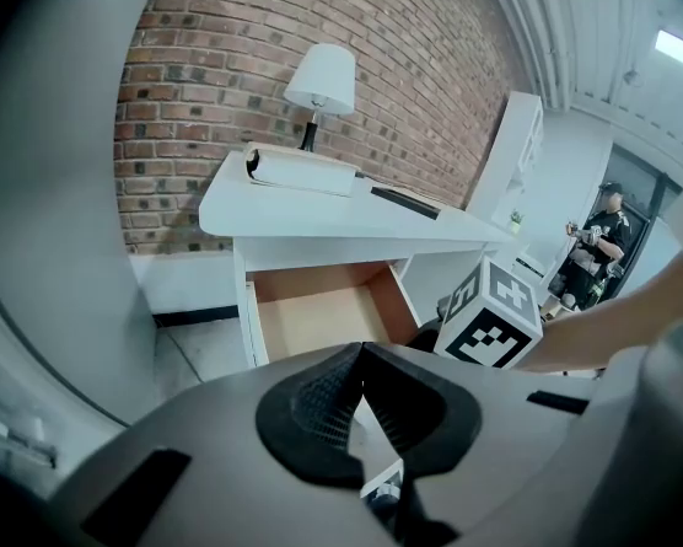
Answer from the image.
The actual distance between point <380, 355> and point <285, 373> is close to 4.7 centimeters.
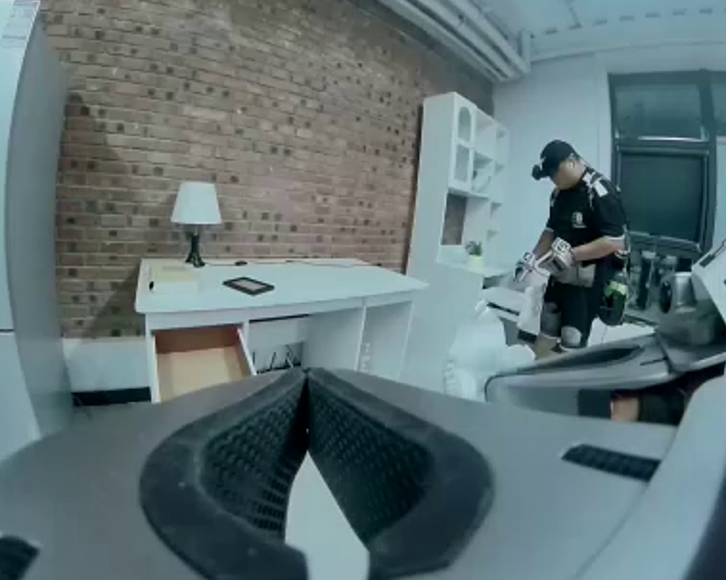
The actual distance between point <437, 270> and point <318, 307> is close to 117.9 centimeters.
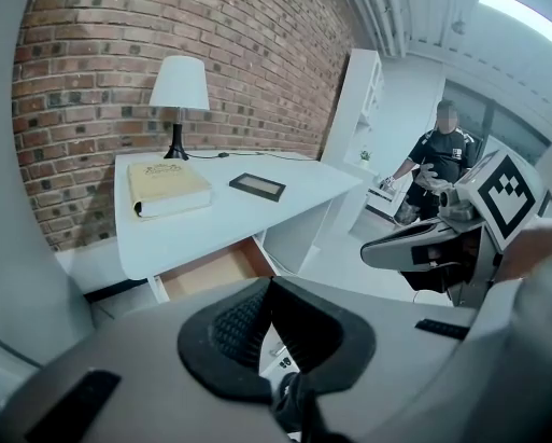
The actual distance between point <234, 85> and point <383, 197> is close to 156.7 centimeters.
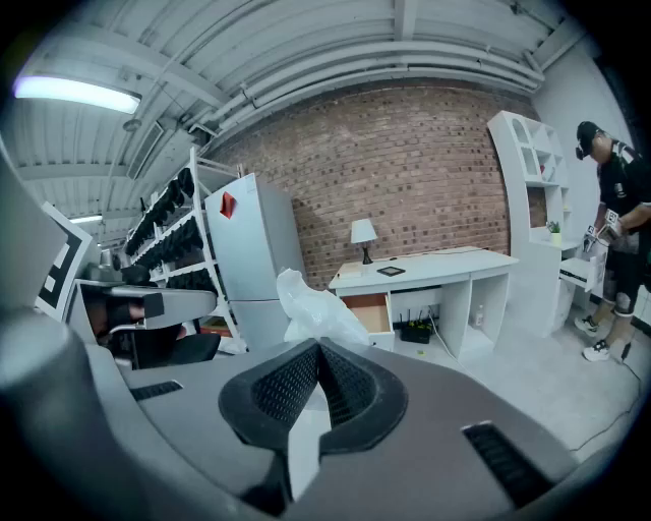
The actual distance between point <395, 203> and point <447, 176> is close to 56.4 centimeters.
